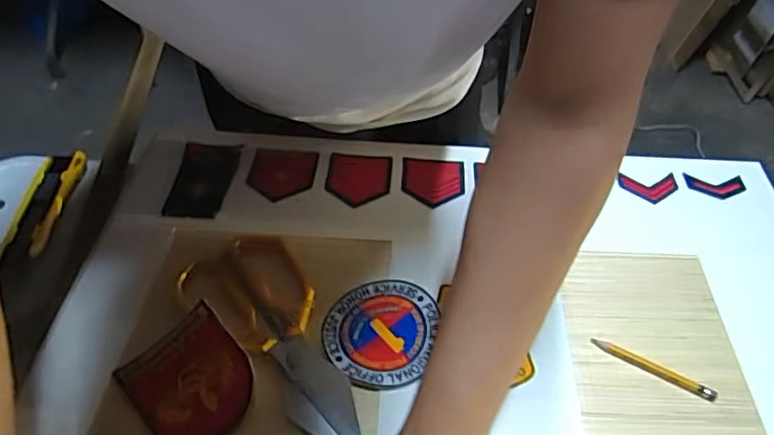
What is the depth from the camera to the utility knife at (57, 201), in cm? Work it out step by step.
Edges: (84, 152), (29, 255)
True span parallel to the image plane ≈ 10.7 cm
Span in the image = sqrt((84 - 29)^2 + (255 - 152)^2) = 117 px
Focal length ≈ 580 px
Distance from the camera = focal length * true span / span in the image = 580 * 10.7 / 117 = 53.0 cm
